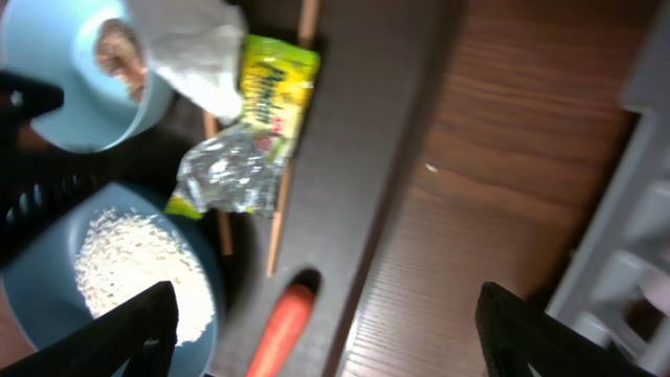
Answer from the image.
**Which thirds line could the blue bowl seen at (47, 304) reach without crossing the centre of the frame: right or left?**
Left.

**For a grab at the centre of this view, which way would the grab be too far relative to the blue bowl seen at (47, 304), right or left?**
Right.

